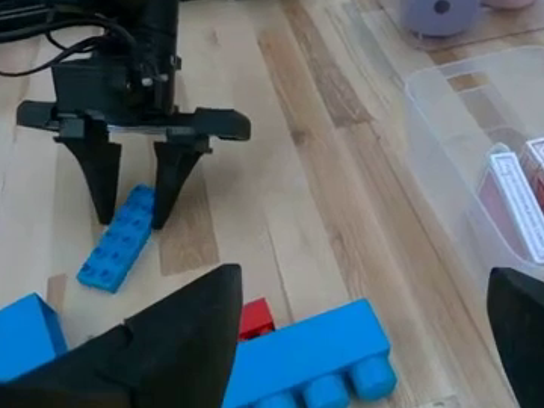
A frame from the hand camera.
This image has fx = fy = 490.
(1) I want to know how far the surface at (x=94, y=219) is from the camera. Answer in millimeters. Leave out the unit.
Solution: 435
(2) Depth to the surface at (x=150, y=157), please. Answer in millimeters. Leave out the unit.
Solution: 475
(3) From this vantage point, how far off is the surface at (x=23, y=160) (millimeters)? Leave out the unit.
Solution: 491
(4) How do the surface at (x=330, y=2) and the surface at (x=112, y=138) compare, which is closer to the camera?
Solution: surface at (x=112, y=138)
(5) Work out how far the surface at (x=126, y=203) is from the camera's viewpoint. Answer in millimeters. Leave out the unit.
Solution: 427
